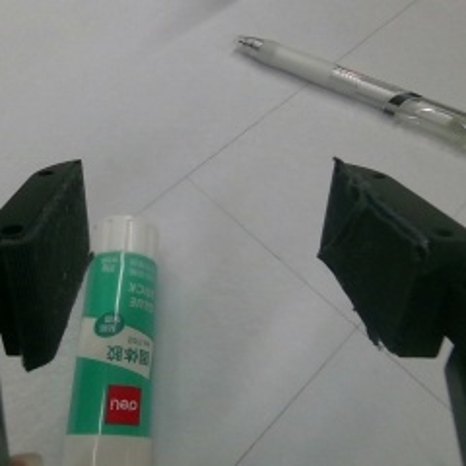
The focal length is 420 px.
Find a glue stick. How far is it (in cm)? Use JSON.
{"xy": [115, 342], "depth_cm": 12.8}
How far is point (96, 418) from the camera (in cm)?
11.8
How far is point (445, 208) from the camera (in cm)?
17.9
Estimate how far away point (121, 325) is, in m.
0.13
